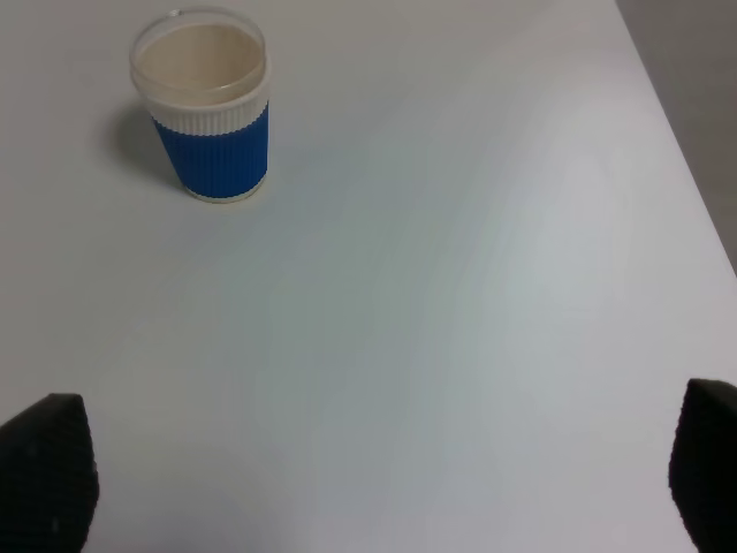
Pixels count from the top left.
What's the camera depth reading for the blue cup at 209,121? [inches]
=> 15.6 inches.
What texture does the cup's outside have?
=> It has fine vertical ridges.
In terms of depth, which comes first from the camera: the point at 618,166 or the point at 579,323?
=> Closer: the point at 579,323
Give an estimate of the distance between the blue cup at 209,121 and the point at 578,74. [inches]
=> About 12.6 inches apart.
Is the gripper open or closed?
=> Open.
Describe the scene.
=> A white cup with a blue band stands on a plain, pale tabletop, with a clear plastic rim rising above its top. Two black gripper fingers show at the lower left and right edges, and a strip of grey is visible beyond the table on the right.
